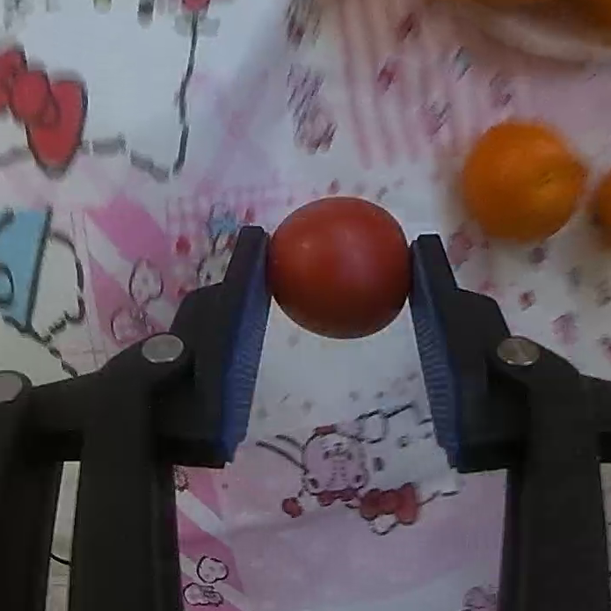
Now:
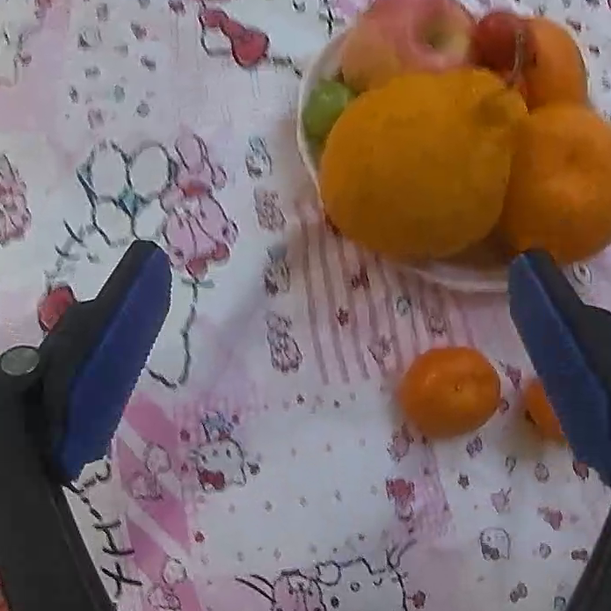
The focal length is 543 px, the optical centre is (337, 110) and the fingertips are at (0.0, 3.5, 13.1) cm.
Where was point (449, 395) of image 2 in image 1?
[533, 188]
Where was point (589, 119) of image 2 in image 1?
out of view
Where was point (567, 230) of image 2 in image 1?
out of view
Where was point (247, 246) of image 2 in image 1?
out of view
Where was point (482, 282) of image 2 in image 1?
[563, 42]
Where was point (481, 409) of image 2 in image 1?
[564, 208]
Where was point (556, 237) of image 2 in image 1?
out of view
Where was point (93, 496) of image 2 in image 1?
[64, 345]
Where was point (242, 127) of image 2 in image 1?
out of view
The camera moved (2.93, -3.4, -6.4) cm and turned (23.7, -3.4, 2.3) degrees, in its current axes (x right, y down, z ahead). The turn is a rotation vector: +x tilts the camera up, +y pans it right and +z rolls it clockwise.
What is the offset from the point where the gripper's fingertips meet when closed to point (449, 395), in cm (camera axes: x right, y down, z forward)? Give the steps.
Same point in image 1: (533, 188)
Lens distortion: large, but it mostly cancels out here
With the camera's turn undone = (533, 188) rotated by (-23.7, 3.4, -2.3) degrees = (615, 443)
Parallax in x = 615 - 449 = 166 px
Pixels from centre = 615 - 337 = 278 px
Depth = (focal length * move right - pixels from centre * move ahead) / parallax = (543 * 2.93 - 278 * (-6.4)) / 166 = (1590.99 - (-1779.2)) / 166 = 3370.19 / 166 = 20.3 cm
Right of the camera ~ 4.7 cm
Down from the camera ~ 12.0 cm
Offset = (right, down, depth) - fingertips = (4.7, 12.0, 20.3) - (0.0, 3.5, 13.1) = (4.7, 8.5, 7.2) cm
Between the fingers? no
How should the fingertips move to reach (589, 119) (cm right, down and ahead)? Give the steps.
Same point in image 1: out of view, so can't triangulate
Estimated depth ~ 25.3 cm
Right of the camera ~ 12.7 cm
Down from the camera ~ 0.4 cm
Offset = (right, down, depth) - fingertips = (12.7, 0.4, 25.3) - (0.0, 3.5, 13.1) = (12.7, -3.1, 12.2) cm
Between the fingers? no
